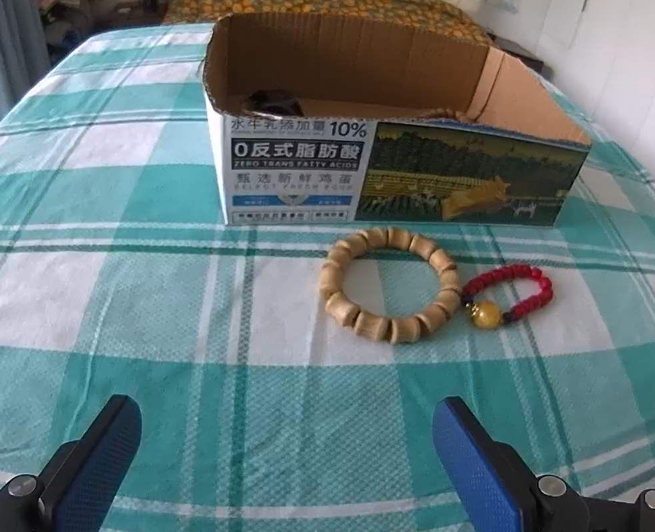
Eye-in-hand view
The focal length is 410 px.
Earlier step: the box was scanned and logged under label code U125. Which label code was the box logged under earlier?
The box was logged under label code U125.
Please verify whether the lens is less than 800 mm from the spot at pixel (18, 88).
no
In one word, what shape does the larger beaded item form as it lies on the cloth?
Circle
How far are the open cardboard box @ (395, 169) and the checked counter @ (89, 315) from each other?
201 mm
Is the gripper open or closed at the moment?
The gripper is open, with its two fingers spread apart.
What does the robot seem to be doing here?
Putting bracelets in a box
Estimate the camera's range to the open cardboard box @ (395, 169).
251 mm
